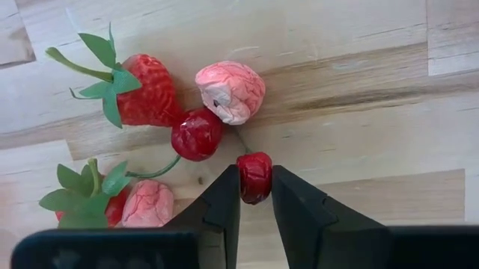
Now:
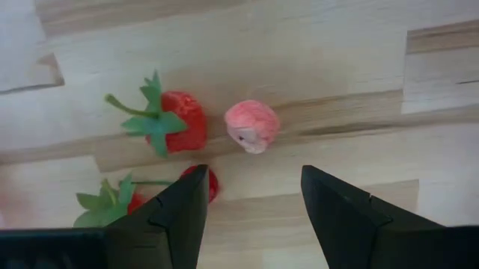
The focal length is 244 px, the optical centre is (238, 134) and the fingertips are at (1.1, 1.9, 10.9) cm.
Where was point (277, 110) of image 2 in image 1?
[263, 76]
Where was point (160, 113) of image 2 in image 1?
[115, 73]
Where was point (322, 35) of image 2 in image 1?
out of view
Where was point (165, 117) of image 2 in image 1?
[119, 76]
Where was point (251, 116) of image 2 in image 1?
[224, 71]
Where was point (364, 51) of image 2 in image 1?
out of view
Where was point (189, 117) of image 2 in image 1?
[150, 78]
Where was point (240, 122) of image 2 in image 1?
[209, 78]
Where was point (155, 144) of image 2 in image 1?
[108, 110]
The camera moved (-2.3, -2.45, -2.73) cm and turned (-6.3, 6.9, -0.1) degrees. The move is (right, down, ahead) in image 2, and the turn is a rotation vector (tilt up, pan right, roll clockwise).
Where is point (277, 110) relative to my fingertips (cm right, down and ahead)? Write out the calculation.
Match in image 1: (263, 76)
Lens distortion: small
Without the rotation = (263, 76) rotated by (6.3, -6.9, 0.1) degrees = (234, 47)
Shift in y = 47 - 110 = -63 px
Pixels from centre = 47 - 134 = -87 px
Depth = (focal length * move down - pixels from centre * move ahead) / shift = (244 * (-2.45) - (-87) * (-2.73)) / (-63) = (-597.8 - 237.51) / (-63) = -835.31 / (-63) = 13.3 cm
Right of the camera = (x - centre x) * depth / focal length = (277 - 238) * 13.3 / 244 = 2.1 cm
Down from the camera = (y - centre y) * depth / focal length = (110 - 134) * 13.3 / 244 = -1.3 cm
From the fingertips = (right, down, depth) - fingertips = (2.1, -1.3, 13.3) - (1.1, 1.9, 10.9) = (1.0, -3.2, 2.4) cm
If I closed now, would that point be between the fingertips? no
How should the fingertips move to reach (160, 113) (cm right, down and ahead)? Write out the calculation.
Match in image 1: (115, 73)
Lens distortion: small
Without the rotation = (115, 73) rotated by (6.3, -6.9, 0.1) degrees = (70, 37)
Shift in x = 70 - 160 = -90 px
Pixels from centre = 70 - 238 = -168 px
Depth = (focal length * move right - pixels from centre * move ahead) / shift = (244 * (-2.3) - (-168) * (-2.73)) / (-90) = (-561.2 - 458.64) / (-90) = -1019.84 / (-90) = 11.3 cm
Right of the camera = (x - centre x) * depth / focal length = (160 - 238) * 11.3 / 244 = -3.6 cm
Down from the camera = (y - centre y) * depth / focal length = (113 - 134) * 11.3 / 244 = -1.0 cm
From the fingertips = (right, down, depth) - fingertips = (-3.6, -1.0, 11.3) - (1.1, 1.9, 10.9) = (-4.7, -2.9, 0.4) cm
If I closed now, would that point be between the fingertips? no
